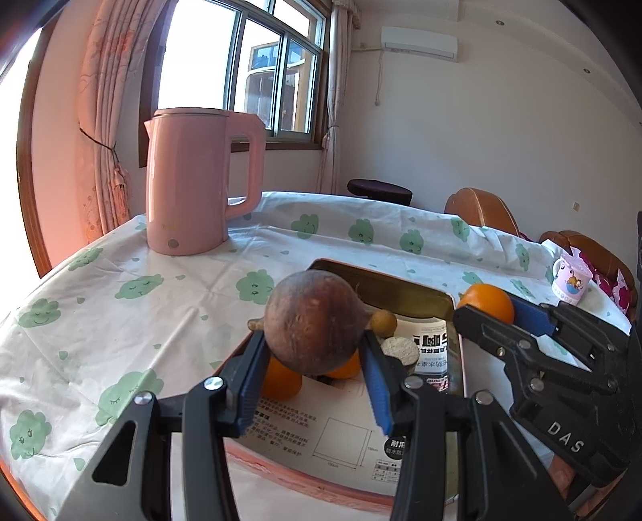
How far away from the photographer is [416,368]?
193 millimetres

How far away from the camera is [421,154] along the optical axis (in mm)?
2090

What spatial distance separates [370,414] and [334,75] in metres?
2.484

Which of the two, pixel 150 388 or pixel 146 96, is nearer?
pixel 150 388

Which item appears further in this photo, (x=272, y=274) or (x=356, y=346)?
(x=272, y=274)

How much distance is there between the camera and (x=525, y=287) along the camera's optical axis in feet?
1.138

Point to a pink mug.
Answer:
[571, 277]

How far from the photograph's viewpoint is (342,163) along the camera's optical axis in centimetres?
244.3

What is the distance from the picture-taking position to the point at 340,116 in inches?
81.39

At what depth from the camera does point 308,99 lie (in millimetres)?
1875

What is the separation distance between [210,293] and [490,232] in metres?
0.543

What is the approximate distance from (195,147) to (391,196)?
194.0cm

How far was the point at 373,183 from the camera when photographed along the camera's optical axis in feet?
7.047

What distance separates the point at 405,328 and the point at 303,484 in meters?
0.188

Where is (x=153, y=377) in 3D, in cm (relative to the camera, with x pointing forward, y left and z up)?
(15.2, 12.8, -8.2)

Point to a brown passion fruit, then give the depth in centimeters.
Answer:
[314,316], 9.5 centimeters

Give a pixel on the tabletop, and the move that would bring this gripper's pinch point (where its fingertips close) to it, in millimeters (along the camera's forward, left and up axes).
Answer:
[132, 320], offset (70, 188, -13)

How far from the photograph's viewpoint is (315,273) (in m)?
0.109

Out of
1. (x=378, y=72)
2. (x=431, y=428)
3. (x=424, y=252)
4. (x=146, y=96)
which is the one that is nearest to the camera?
(x=431, y=428)

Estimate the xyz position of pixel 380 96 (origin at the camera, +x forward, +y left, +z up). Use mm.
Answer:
(1971, -680, 1828)

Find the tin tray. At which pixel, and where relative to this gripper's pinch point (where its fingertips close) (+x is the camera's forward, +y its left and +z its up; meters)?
[405,286], offset (0.106, -0.093, 0.023)
